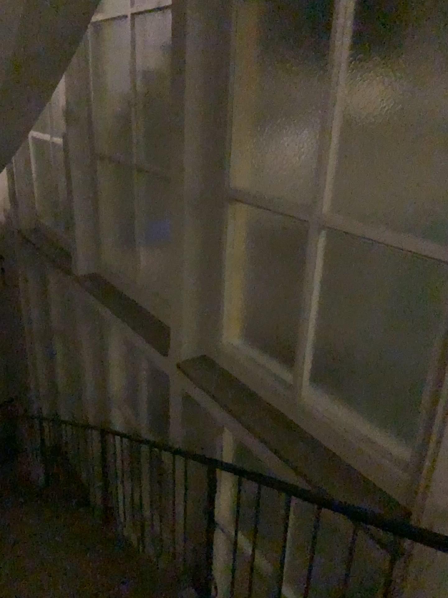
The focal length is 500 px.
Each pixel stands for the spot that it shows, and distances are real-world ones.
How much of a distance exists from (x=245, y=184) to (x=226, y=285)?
62 cm

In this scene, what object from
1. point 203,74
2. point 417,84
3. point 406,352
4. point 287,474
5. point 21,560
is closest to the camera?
point 417,84

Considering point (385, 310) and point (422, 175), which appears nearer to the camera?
point (422, 175)

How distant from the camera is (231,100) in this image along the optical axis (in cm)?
238

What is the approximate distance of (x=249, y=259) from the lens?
250 cm

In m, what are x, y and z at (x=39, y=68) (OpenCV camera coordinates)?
(-0.97, -1.18, 2.62)

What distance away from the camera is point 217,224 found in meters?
2.66

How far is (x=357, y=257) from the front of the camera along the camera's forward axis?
1.91 m

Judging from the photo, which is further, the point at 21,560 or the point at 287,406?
the point at 21,560

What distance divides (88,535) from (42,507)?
989 mm

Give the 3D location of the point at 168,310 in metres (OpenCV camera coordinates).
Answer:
(-0.32, 0.11, 2.92)

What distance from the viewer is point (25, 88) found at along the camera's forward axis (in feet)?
9.08

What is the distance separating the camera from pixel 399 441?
1968 millimetres

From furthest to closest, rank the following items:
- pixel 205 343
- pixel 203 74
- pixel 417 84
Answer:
1. pixel 205 343
2. pixel 203 74
3. pixel 417 84

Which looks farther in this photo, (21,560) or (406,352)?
(21,560)

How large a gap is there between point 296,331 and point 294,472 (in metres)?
0.61

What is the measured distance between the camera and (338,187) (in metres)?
1.94

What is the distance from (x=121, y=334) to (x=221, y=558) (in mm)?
1892

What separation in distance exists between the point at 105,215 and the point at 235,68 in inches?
75.6

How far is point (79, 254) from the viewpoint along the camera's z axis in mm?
4246

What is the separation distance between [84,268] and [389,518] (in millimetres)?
3170

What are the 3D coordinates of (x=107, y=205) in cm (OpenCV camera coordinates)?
(-90, -67, 385)

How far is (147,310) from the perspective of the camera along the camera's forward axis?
3539 mm
